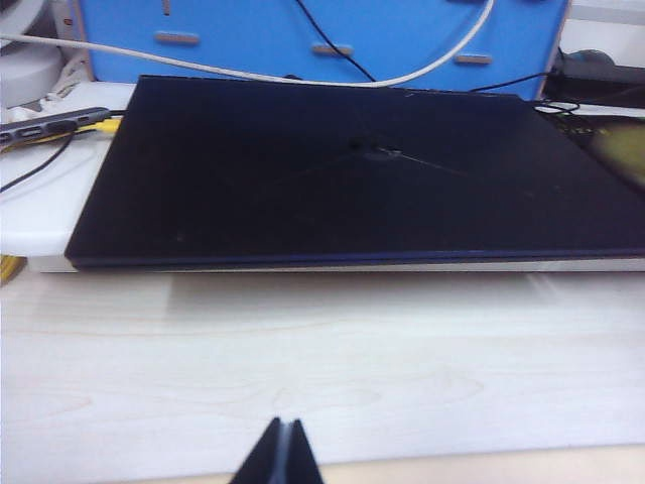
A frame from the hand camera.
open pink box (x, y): open pink box not visible
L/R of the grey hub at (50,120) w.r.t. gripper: left
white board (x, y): (40,216)
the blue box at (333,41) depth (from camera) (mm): 454
